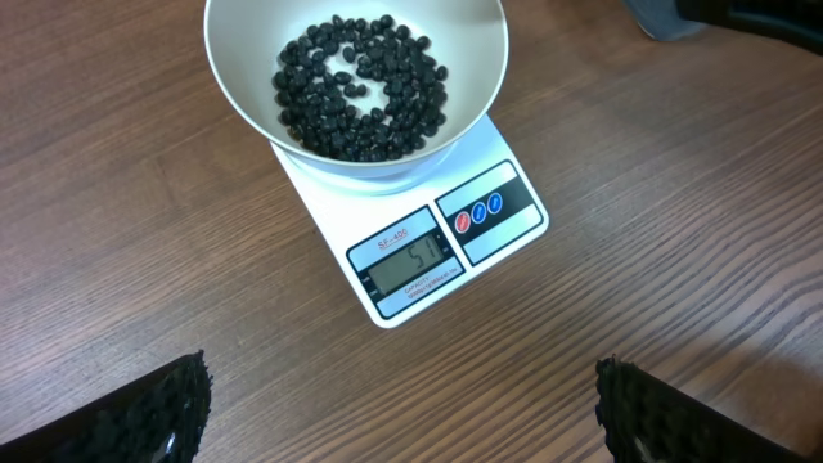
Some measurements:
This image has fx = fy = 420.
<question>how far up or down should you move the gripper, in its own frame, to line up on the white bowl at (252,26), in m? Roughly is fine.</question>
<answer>You'd move 0.07 metres up.</answer>
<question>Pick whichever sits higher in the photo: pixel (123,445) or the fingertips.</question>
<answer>The fingertips are higher in the photo.</answer>
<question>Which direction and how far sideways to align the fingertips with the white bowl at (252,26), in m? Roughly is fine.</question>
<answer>That's 0.10 metres to the left.</answer>
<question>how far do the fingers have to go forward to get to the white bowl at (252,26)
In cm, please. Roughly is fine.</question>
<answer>22 centimetres from the fingertips.</answer>
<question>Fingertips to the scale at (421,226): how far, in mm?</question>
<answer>203 millimetres.</answer>
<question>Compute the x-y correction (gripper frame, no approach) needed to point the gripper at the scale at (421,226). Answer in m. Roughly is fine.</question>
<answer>You'd move 0.01 metres to the right and 0.05 metres down.</answer>
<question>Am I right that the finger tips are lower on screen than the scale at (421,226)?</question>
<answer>Yes.</answer>
